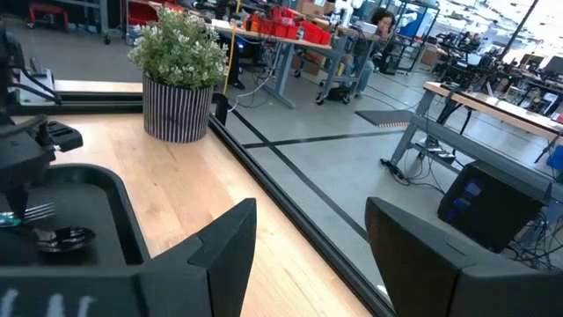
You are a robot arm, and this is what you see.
Q: in the gripper frame, how should the end effector translate to align with the fork near x=40, y=211?
left: 32 centimetres, then down: 13 centimetres

What side-to-side motion aligns the claw with the tray near x=83, y=187?
left: 30 centimetres

Please estimate how far the fork near x=40, y=211 lies ahead of the gripper tips along its pointing axis.
21 centimetres

From the tips of the fingers, how far forward along the approach axis is the tray near x=83, y=187?
27 centimetres

